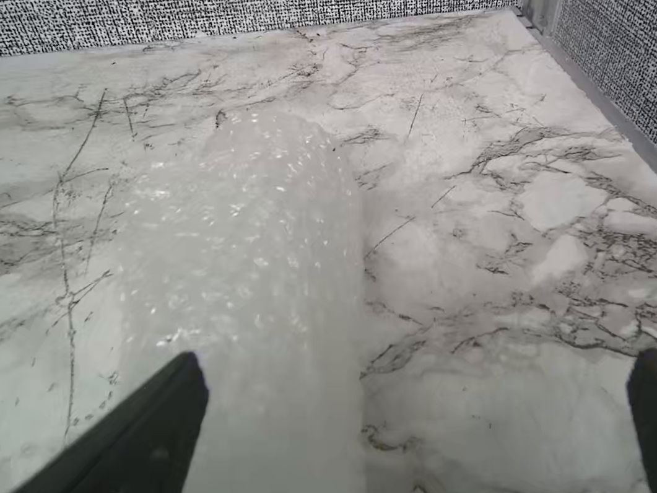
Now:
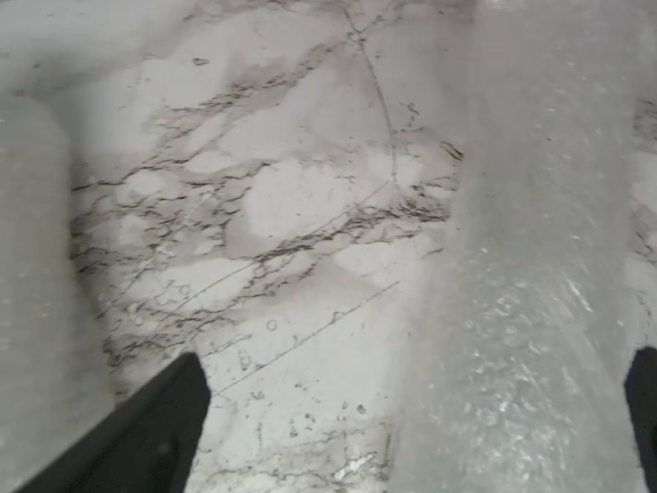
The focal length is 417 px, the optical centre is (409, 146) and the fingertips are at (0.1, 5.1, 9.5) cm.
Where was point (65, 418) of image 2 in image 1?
out of view
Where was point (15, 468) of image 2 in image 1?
out of view
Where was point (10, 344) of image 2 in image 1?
out of view
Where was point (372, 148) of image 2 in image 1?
[27, 459]
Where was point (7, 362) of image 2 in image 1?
out of view
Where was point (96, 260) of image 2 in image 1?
out of view
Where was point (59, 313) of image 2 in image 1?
out of view
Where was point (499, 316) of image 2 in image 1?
out of view
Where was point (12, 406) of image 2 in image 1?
out of view
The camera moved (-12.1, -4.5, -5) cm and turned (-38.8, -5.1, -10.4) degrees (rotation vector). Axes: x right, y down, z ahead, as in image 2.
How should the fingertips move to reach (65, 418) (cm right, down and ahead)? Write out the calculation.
In image 1: out of view, so can't triangulate
Estimated depth ≈ 19.7 cm
Right of the camera ≈ -16.3 cm
Down from the camera ≈ 12.1 cm
From the fingertips = (right, down, depth) − fingertips = (-16.3, 12.1, 19.7) − (0.1, 5.1, 9.5) = (-16.4, 7.0, 10.2) cm
Between the fingers? no
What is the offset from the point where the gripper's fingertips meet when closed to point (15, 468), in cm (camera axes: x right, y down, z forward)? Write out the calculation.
In image 1: out of view, so can't triangulate
Estimated depth ≈ 17.2 cm
Right of the camera ≈ -16.3 cm
Down from the camera ≈ 12.5 cm
From the fingertips = (right, down, depth) − fingertips = (-16.3, 12.5, 17.2) − (0.1, 5.1, 9.5) = (-16.4, 7.4, 7.7) cm
Between the fingers? no
